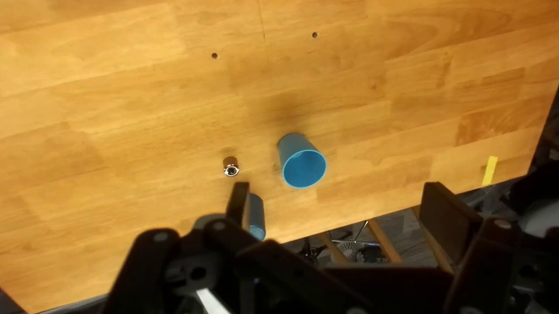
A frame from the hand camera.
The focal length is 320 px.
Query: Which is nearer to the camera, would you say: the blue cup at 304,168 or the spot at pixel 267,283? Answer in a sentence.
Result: Comparing the blue cup at 304,168 and the spot at pixel 267,283, the smaller distance from the camera belongs to the spot at pixel 267,283.
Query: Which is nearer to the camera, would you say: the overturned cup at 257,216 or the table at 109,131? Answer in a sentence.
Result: Comparing the overturned cup at 257,216 and the table at 109,131, the smaller distance from the camera belongs to the table.
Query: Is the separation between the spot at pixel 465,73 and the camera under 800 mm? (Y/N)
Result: Y
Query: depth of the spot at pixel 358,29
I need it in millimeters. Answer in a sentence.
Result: The distance from the camera to the spot at pixel 358,29 is 512 mm.
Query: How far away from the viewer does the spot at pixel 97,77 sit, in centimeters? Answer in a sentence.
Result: From the lens, the spot at pixel 97,77 is about 46.8 cm away.
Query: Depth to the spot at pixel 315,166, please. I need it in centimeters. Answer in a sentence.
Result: The range from the camera to the spot at pixel 315,166 is 57.4 cm.
